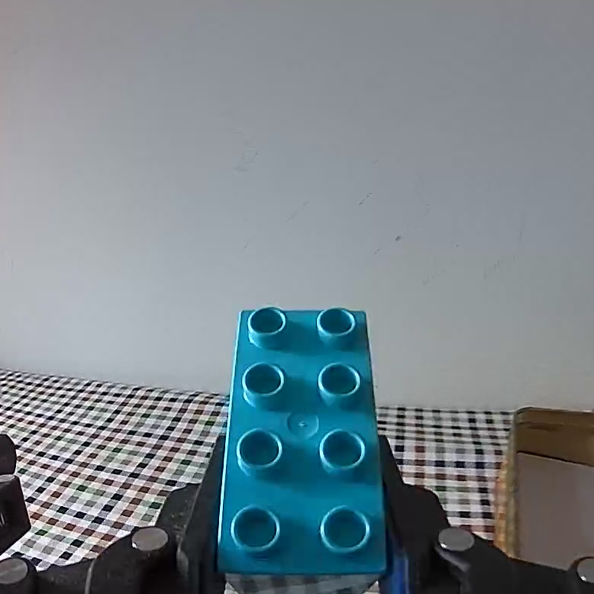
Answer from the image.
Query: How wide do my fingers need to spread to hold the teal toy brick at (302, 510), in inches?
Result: 1.3 in.
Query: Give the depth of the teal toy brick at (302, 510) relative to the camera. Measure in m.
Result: 0.089 m.
